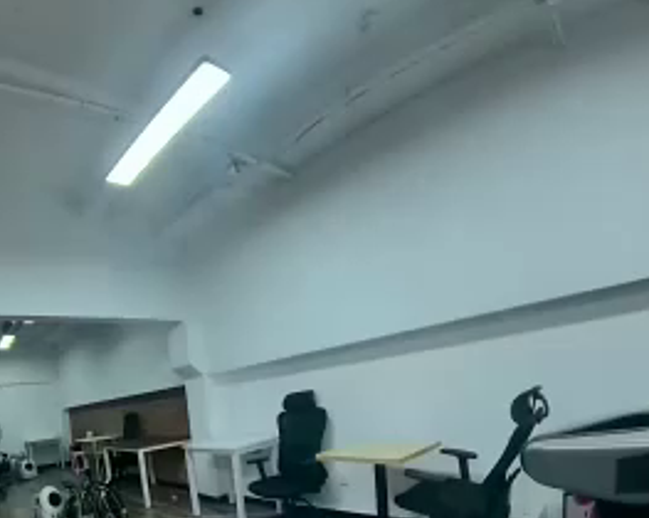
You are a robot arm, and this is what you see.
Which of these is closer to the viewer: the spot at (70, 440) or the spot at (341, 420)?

spot at (341, 420)

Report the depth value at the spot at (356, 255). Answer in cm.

296

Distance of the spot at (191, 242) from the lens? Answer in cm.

416

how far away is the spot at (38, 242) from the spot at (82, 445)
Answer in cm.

353

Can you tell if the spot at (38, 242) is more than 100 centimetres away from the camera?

yes

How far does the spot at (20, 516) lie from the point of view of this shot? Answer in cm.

248

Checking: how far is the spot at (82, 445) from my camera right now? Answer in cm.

430

